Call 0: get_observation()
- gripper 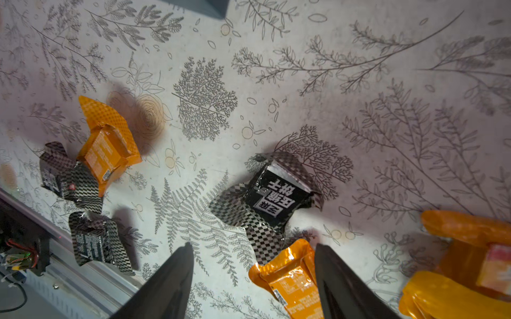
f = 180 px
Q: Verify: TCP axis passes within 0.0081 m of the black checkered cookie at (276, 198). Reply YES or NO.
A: NO
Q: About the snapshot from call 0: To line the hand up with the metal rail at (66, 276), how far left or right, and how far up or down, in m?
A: 0.266 m left, then 0.171 m down
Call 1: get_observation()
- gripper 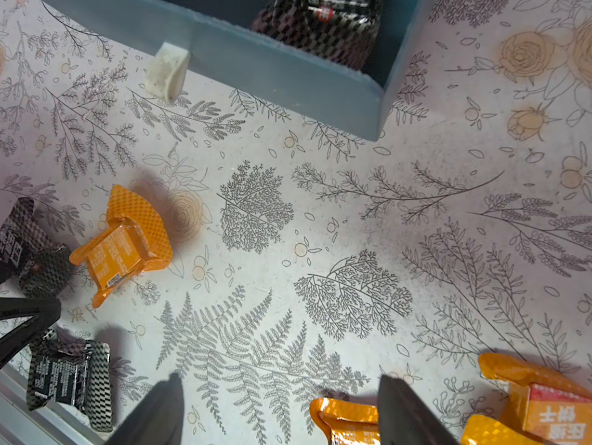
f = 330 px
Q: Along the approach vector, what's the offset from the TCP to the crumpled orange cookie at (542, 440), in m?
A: 0.041 m
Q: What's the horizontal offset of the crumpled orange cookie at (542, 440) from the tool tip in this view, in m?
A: 0.137 m right
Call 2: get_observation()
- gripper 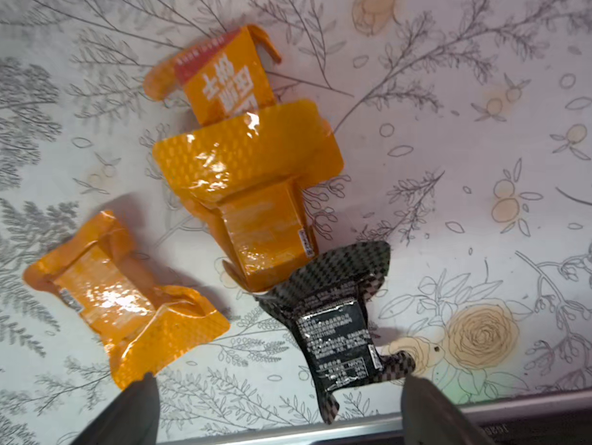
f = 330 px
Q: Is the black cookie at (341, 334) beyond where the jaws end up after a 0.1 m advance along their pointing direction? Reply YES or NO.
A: NO
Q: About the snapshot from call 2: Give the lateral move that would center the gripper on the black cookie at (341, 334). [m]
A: 0.032 m right
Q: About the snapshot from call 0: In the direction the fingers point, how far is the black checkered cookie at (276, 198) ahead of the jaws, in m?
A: 0.031 m
